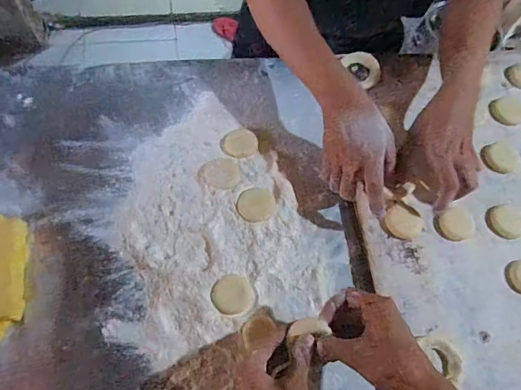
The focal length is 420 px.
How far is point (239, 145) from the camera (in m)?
0.603
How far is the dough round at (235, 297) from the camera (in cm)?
50.1
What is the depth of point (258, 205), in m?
0.556
